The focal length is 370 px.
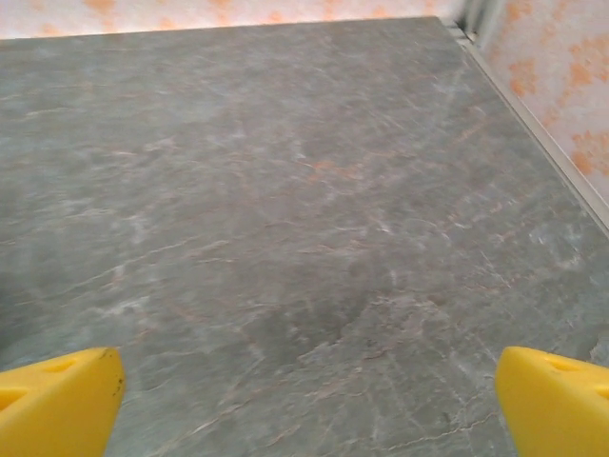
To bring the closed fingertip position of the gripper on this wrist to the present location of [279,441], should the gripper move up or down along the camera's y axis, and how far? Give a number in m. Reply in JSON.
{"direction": "down", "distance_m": 0.081}

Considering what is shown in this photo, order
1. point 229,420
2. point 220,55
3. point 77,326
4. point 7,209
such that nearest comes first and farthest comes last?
1. point 229,420
2. point 77,326
3. point 7,209
4. point 220,55

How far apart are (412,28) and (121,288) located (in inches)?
17.92

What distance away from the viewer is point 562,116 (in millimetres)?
412

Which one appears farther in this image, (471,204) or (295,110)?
(295,110)

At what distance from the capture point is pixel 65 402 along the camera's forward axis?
7.3 cm

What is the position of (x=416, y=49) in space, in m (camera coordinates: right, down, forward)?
(0.130, -0.212, 0.445)

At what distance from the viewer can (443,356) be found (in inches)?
8.94

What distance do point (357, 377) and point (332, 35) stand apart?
40.4cm

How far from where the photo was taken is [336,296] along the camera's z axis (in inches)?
9.82

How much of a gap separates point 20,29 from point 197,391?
50.3 centimetres

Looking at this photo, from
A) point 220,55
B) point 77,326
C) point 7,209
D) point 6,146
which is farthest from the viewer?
point 220,55

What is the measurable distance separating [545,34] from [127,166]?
0.473 metres

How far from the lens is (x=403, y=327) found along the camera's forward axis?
0.780 ft

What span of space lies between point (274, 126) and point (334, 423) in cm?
25.6

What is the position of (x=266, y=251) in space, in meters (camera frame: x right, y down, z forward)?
(-0.030, 0.019, 0.269)

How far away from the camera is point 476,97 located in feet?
1.274

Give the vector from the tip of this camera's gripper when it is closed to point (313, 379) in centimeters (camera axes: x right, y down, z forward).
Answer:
(0.3, 5.5, 12.4)

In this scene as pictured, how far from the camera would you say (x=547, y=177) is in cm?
32.1

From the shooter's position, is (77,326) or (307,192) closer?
(77,326)

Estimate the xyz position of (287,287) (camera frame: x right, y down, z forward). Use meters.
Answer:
(-0.014, 0.042, 0.253)

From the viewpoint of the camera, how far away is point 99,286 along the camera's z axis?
24.9cm

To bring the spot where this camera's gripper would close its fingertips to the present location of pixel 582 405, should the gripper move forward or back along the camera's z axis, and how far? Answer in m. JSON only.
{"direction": "back", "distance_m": 0.027}

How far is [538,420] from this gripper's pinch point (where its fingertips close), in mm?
51

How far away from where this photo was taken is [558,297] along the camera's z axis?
0.828 ft

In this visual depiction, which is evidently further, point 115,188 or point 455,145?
point 455,145

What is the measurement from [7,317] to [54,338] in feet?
0.123
